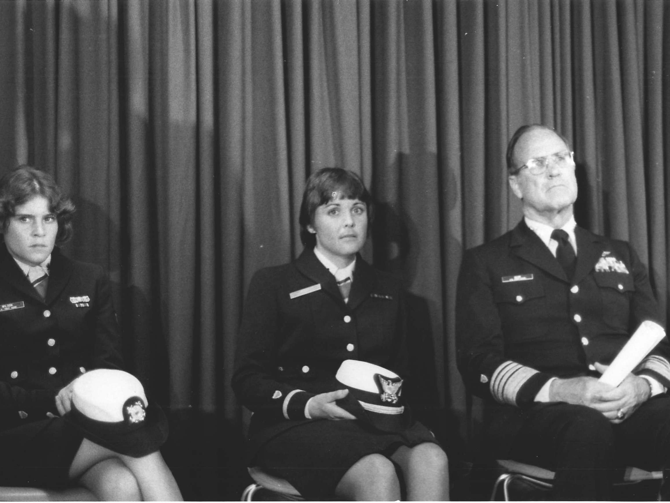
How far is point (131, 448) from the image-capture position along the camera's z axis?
2.04 metres

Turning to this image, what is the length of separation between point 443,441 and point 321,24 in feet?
5.58

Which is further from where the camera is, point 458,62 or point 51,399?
point 458,62

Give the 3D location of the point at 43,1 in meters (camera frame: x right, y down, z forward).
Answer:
(-1.11, -0.96, 2.92)

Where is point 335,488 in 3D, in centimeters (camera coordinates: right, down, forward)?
(0, 65, 210)

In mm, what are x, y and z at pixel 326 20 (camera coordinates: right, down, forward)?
(-34, -915, 3021)

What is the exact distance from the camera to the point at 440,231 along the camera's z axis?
309 cm

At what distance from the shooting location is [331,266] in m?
2.65

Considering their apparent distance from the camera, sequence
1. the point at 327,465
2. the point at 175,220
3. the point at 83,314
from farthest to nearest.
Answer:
the point at 175,220 → the point at 83,314 → the point at 327,465

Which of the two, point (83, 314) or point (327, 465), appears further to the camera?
point (83, 314)

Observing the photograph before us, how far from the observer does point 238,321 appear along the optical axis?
295cm

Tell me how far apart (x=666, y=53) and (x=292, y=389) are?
84.0 inches

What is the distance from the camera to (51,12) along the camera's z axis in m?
2.90

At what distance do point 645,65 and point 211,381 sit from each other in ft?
7.20

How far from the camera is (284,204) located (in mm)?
2951

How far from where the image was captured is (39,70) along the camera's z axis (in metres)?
2.91

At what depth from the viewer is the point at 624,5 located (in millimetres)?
3125

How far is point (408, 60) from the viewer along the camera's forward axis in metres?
3.07

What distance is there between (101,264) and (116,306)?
0.17 meters

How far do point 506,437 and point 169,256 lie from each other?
141cm

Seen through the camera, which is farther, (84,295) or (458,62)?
(458,62)

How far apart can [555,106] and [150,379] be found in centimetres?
195

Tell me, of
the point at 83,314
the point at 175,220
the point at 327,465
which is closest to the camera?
the point at 327,465
